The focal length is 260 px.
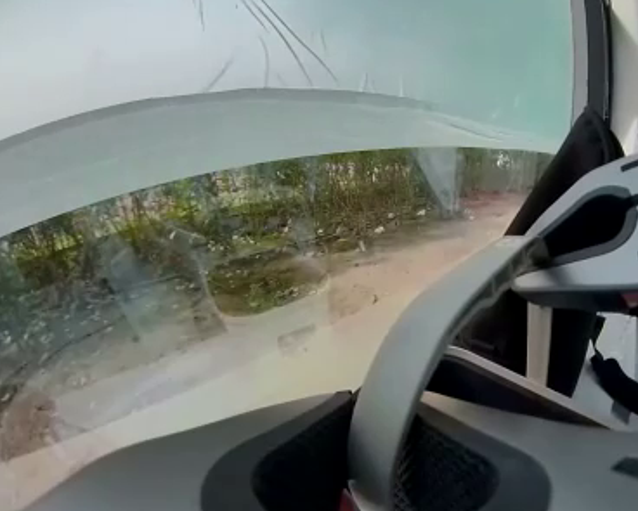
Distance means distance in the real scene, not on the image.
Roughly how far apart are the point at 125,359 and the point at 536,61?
0.867 metres

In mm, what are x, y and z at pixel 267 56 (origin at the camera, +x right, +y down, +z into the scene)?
(-38, -132, 153)

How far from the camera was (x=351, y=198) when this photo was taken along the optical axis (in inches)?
13.91

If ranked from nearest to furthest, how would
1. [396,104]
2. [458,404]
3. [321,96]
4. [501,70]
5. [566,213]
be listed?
[458,404], [566,213], [321,96], [396,104], [501,70]

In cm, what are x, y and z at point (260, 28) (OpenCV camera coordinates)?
(-4.3, -14.9, 14.4)

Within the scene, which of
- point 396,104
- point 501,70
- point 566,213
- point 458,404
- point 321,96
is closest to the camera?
point 458,404

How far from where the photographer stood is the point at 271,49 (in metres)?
0.152

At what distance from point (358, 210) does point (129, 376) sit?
1.242 ft

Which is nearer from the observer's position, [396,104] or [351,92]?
[351,92]

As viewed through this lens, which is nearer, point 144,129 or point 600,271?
point 600,271

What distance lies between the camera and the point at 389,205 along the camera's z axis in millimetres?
395

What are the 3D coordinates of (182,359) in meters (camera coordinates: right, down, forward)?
(-0.182, 0.134, 0.320)

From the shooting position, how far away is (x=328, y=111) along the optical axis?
0.619ft

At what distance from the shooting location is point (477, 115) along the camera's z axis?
0.291 m

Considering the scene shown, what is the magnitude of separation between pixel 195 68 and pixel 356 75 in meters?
0.122

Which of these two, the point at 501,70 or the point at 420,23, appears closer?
the point at 420,23

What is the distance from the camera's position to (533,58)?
346mm

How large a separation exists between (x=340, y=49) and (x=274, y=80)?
6.3cm

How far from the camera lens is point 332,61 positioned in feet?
0.575

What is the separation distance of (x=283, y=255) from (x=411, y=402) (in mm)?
284

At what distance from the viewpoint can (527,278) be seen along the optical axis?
0.417 ft

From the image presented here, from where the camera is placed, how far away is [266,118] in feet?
0.551

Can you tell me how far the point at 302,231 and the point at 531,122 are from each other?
52.2cm
